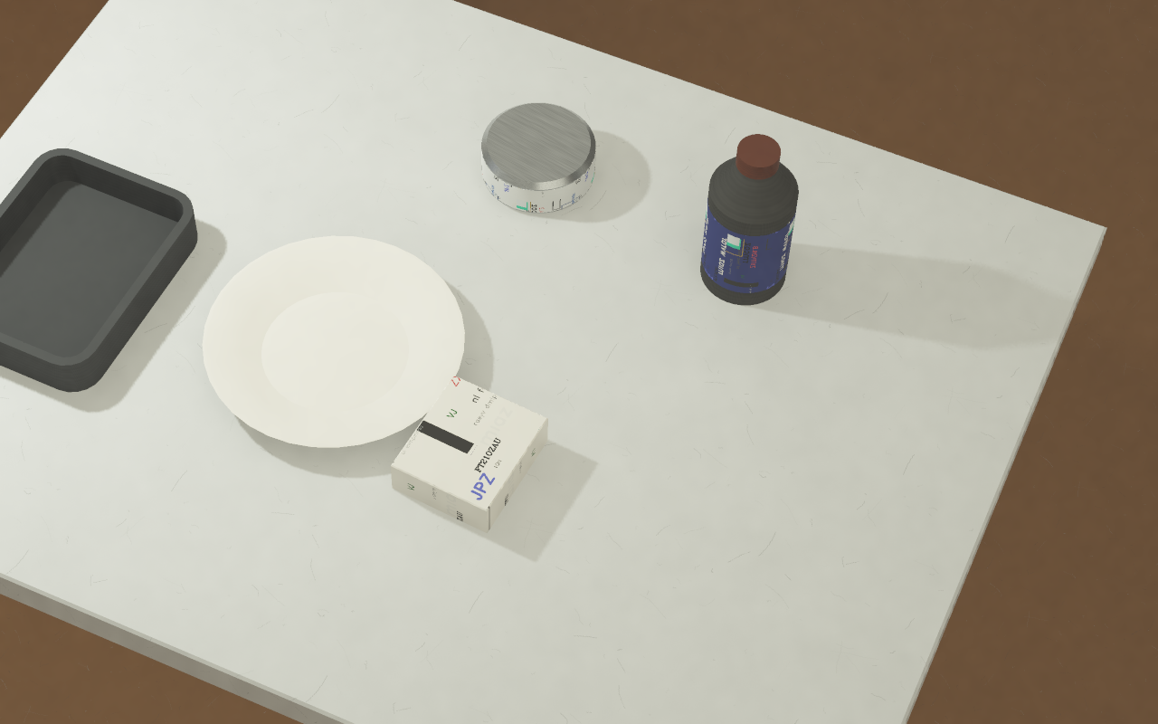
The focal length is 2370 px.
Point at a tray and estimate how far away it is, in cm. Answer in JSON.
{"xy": [83, 264], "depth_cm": 171.8}
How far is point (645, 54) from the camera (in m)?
3.120
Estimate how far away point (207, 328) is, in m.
1.668
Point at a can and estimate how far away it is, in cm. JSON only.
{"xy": [538, 157], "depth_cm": 174.5}
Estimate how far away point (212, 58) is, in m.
1.841
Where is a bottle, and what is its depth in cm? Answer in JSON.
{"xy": [749, 223], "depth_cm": 163.9}
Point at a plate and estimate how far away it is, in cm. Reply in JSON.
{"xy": [333, 341], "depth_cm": 168.2}
